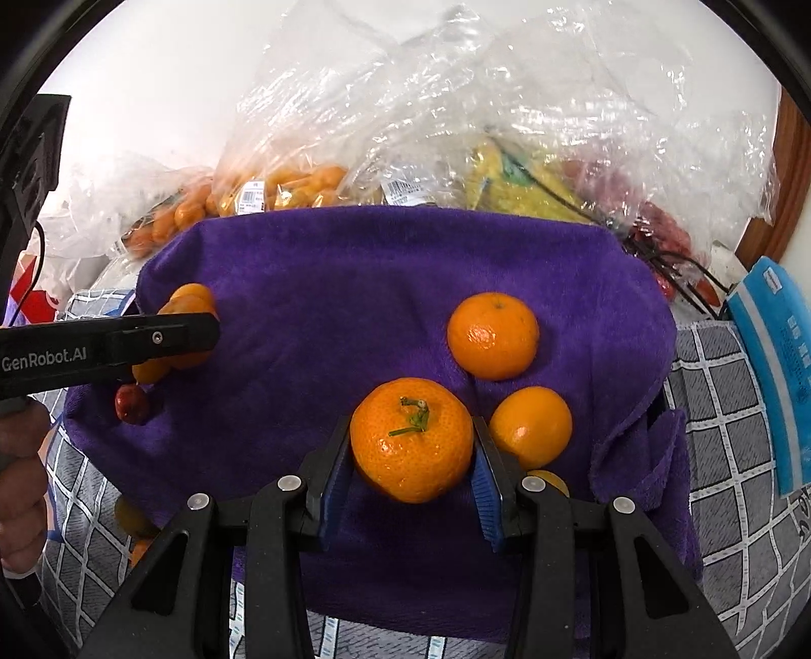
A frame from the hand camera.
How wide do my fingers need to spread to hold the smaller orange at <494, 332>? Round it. 4 centimeters or so.
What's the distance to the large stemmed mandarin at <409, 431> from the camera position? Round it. Estimated at 9 centimeters.
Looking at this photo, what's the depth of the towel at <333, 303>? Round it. I'd estimate 18 centimeters.
